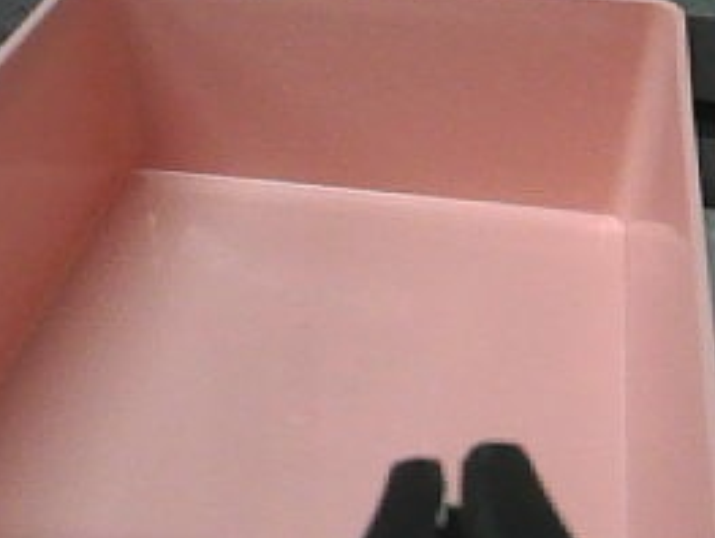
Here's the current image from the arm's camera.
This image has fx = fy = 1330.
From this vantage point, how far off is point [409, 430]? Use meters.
0.448 meters
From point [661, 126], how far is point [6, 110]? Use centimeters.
23.3 centimeters
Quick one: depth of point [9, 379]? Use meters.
0.471 meters
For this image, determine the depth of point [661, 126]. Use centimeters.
48.8 centimeters
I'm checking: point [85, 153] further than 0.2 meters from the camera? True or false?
True
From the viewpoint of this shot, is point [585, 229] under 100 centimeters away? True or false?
True
